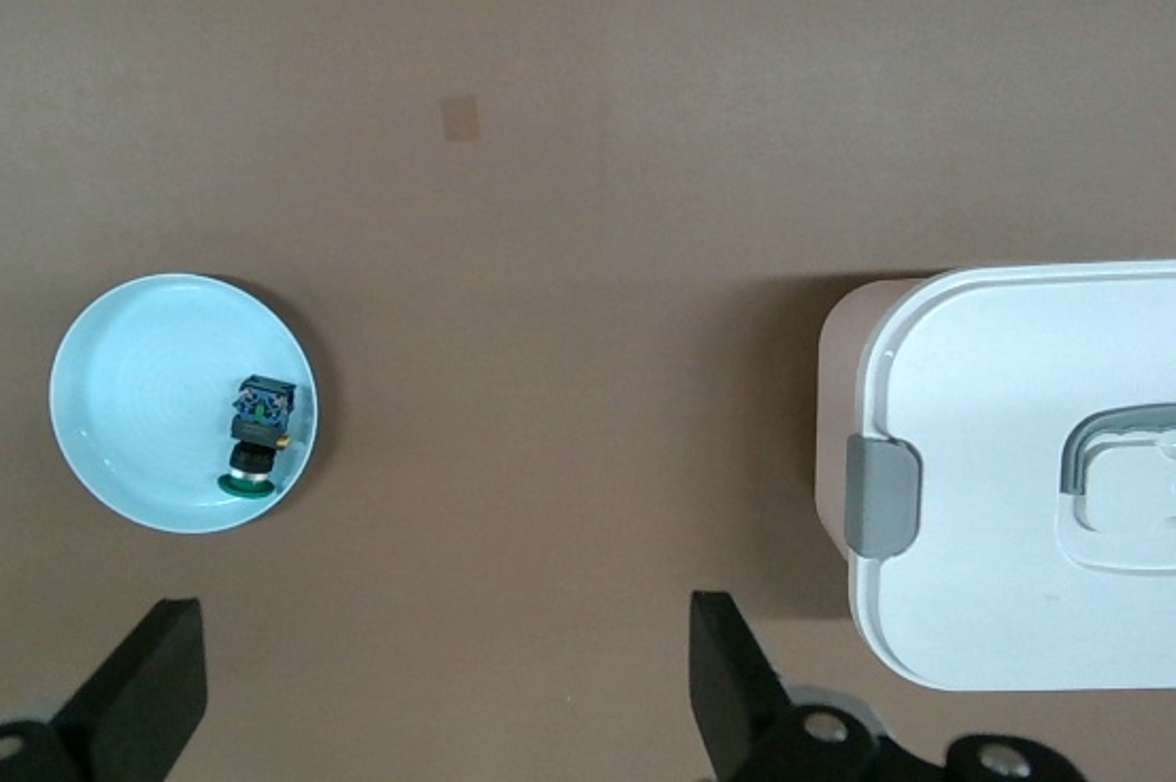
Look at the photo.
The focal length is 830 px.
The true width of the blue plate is 7 inches.
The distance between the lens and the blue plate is 23 inches.
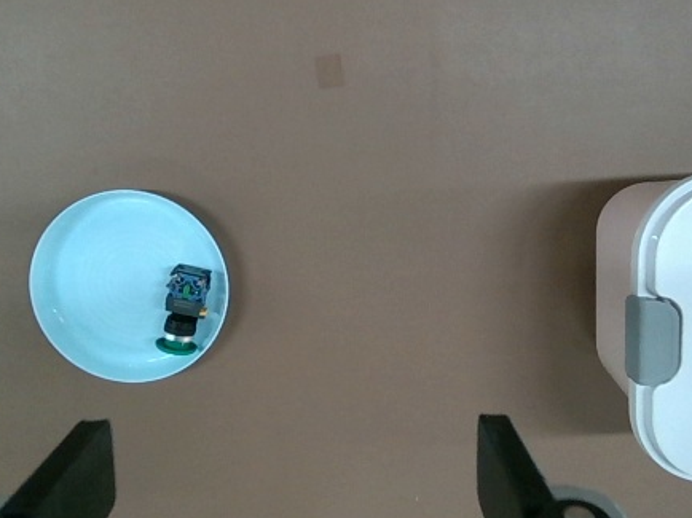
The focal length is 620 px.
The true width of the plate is 7 inches.
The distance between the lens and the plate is 23 inches.
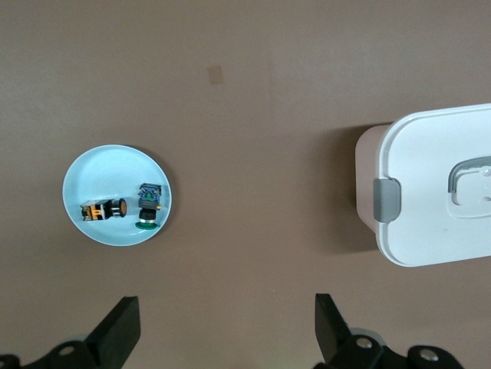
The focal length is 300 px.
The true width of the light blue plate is 7 inches.
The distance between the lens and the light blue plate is 21 inches.
